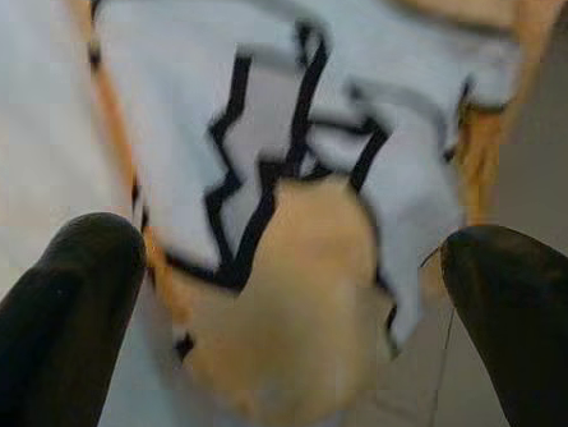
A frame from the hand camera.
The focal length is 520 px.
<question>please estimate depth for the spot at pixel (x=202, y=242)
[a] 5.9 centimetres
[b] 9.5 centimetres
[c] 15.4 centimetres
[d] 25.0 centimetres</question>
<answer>c</answer>
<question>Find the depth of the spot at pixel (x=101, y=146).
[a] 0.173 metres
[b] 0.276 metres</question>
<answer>a</answer>
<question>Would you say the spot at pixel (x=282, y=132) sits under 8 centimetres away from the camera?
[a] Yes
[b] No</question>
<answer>b</answer>
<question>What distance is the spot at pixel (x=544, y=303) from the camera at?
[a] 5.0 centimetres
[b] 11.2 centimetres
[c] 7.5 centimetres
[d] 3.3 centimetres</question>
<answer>c</answer>
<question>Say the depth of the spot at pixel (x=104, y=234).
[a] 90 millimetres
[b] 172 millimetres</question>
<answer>a</answer>
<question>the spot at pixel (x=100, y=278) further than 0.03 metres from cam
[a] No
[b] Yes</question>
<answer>b</answer>
